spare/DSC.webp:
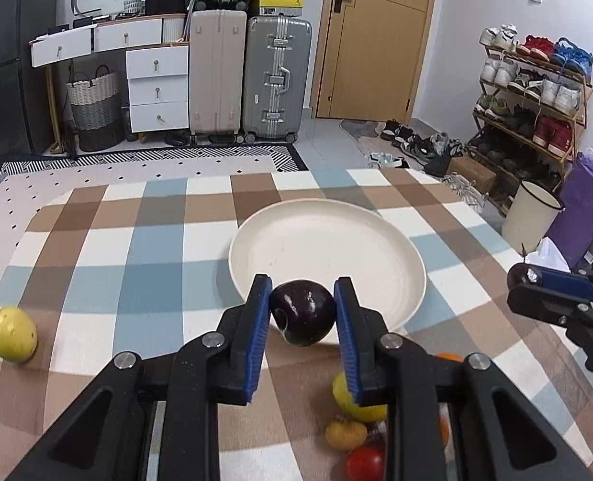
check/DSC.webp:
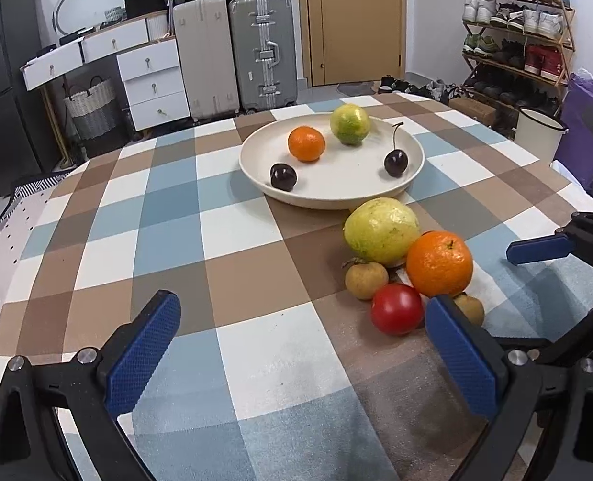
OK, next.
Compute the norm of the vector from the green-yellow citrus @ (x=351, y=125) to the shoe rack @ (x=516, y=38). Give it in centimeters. 200
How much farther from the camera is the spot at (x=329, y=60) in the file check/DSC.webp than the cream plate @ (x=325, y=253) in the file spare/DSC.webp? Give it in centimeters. 194
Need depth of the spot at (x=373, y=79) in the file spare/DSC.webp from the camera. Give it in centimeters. 238
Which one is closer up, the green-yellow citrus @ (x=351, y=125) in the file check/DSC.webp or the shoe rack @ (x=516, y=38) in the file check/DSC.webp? green-yellow citrus
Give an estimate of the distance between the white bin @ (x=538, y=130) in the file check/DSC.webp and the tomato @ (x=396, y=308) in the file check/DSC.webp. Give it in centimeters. 155
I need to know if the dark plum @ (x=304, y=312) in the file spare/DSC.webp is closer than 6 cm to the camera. no
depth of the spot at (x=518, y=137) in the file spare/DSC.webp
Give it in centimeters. 139
